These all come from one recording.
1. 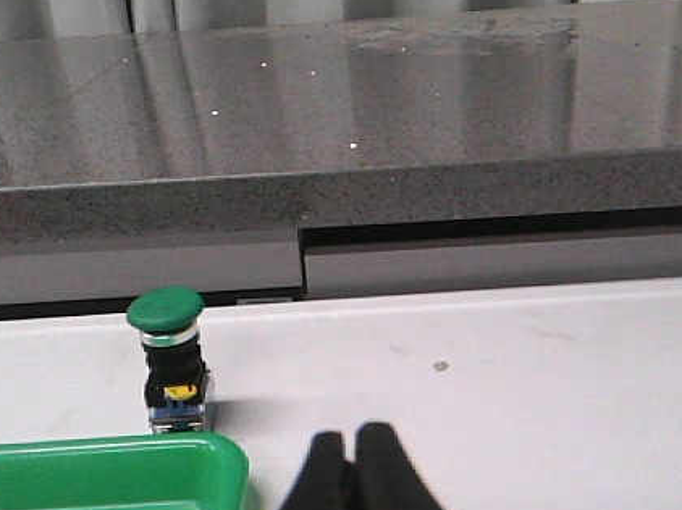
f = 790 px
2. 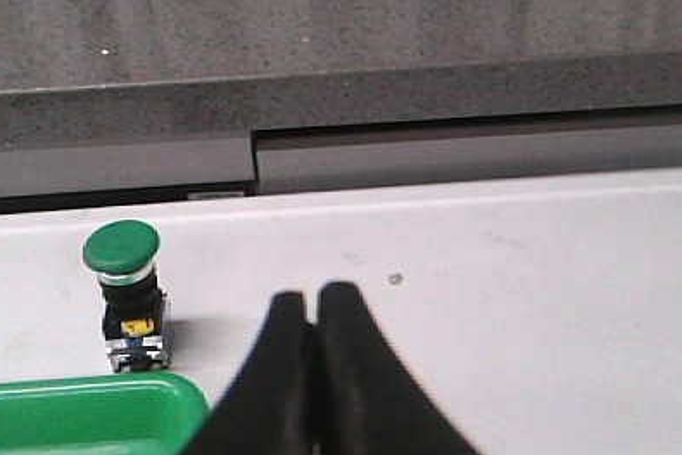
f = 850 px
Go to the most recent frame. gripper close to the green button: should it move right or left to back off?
right
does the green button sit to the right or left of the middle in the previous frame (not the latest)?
left
